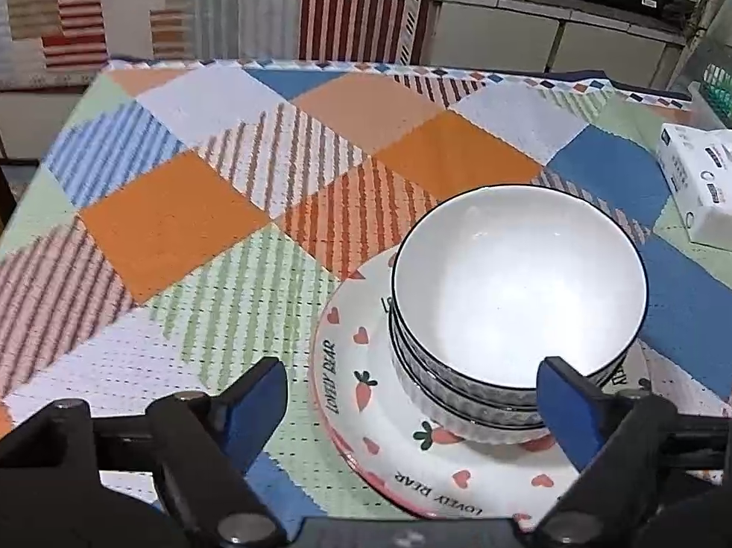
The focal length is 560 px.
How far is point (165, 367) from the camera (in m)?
0.32
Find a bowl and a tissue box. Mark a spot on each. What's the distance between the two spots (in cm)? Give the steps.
Bowl: at (508, 276), depth ≈ 28.4 cm
Tissue box: at (711, 168), depth ≈ 47.0 cm
Gap across the image ≈ 25.3 cm
Depth gap = 47.0 - 28.4 = 18.6 cm
Straight-line distance = √(gap across the image² + depth gap²) = √(25.3² + 18.6²) = 31.4 cm
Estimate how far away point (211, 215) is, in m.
0.42
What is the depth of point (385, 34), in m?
1.32
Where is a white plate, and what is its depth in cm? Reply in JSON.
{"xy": [437, 474], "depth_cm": 27.4}
